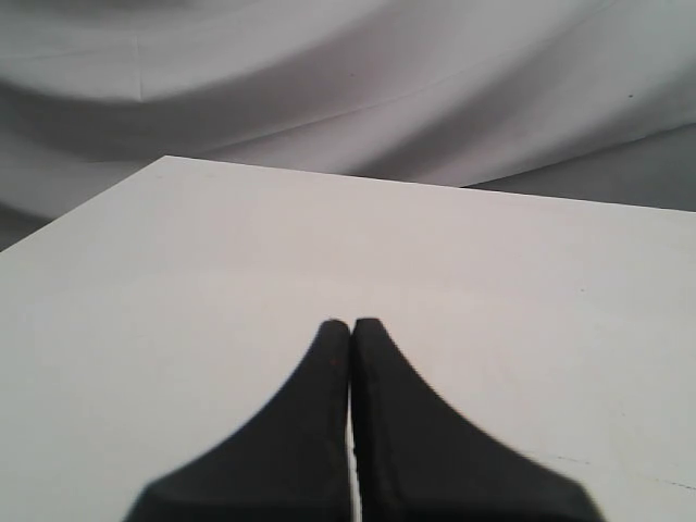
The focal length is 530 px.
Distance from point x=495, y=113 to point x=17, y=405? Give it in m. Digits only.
0.763

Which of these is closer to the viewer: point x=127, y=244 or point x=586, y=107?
point x=127, y=244

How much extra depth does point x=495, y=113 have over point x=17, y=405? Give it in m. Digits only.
0.514

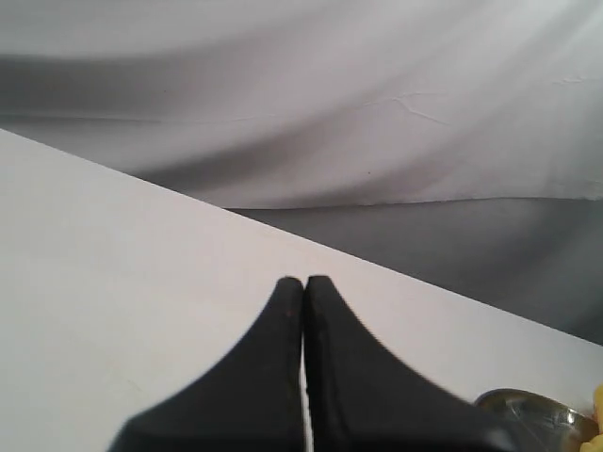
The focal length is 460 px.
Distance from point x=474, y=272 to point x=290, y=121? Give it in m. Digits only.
0.551

